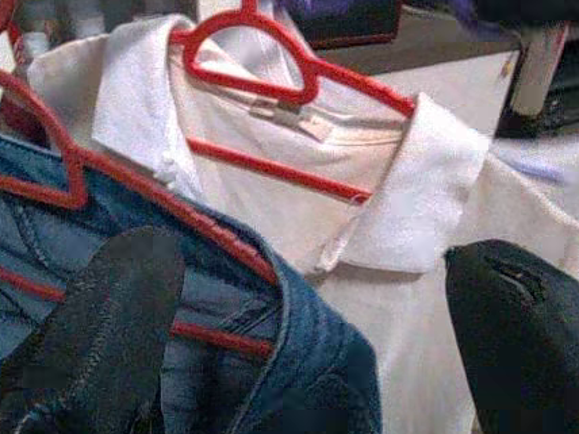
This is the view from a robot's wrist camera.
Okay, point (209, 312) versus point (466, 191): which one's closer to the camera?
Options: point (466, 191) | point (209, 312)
point (209, 312)
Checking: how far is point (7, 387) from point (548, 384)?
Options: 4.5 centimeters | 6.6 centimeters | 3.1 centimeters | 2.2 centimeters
6.6 centimeters
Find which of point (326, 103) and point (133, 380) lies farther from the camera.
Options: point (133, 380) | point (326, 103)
point (326, 103)
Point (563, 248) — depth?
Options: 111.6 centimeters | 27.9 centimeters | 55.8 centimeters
27.9 centimeters
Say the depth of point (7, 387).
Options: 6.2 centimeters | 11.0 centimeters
6.2 centimeters
